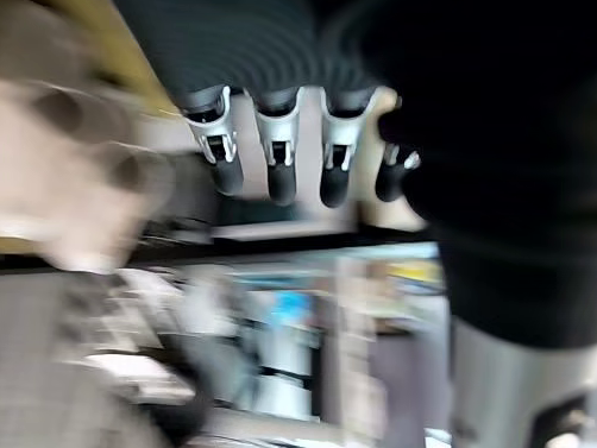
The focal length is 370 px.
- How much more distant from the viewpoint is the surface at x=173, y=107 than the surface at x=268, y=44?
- ~14.3 inches
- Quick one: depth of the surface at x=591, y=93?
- ~1.9 inches
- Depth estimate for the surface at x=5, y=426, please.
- ~26.5 inches
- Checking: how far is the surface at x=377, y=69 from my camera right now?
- ~2.5 inches
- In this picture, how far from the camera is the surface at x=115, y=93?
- ~16.5 inches
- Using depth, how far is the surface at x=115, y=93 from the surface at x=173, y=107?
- ~2.1 inches
